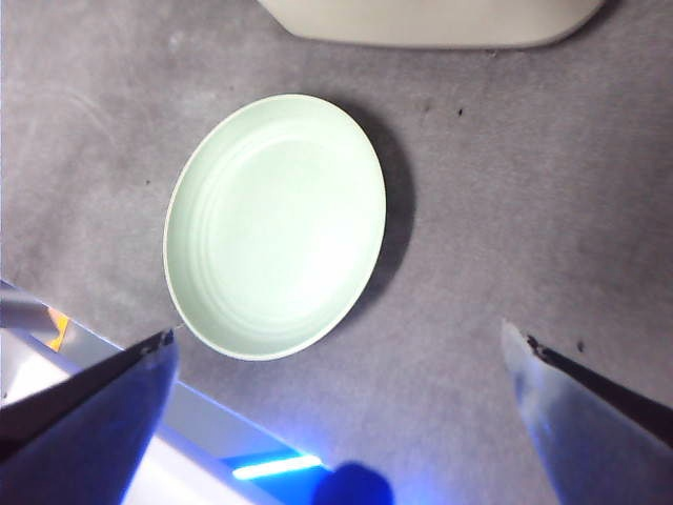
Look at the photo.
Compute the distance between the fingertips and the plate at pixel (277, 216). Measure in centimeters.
24.3 cm
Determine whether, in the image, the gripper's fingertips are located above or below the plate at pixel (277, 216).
below
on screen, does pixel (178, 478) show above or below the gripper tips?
below
